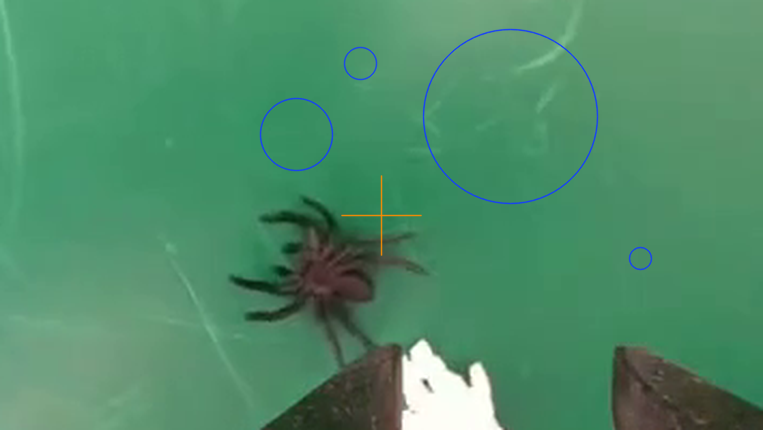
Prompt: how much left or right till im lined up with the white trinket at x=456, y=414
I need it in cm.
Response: left by 0.8

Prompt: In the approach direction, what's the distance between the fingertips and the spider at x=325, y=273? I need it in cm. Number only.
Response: 2.9

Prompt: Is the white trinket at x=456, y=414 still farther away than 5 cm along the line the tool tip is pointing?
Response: No.

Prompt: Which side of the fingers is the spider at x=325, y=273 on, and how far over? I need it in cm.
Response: left by 3.4

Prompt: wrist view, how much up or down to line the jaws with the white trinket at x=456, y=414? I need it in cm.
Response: down by 2.5

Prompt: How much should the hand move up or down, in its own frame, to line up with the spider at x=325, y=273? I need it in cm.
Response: up by 0.6

